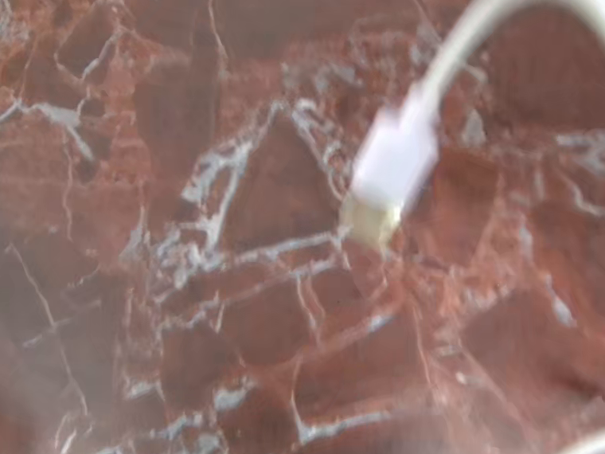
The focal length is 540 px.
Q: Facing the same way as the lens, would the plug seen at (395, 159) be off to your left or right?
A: right
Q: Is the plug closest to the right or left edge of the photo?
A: right
